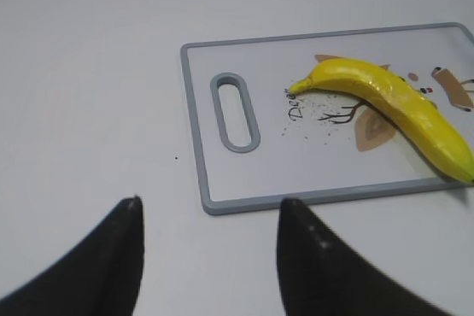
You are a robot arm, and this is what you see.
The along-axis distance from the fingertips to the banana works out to 31.4 cm.
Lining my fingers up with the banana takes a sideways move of 16.1 cm right.
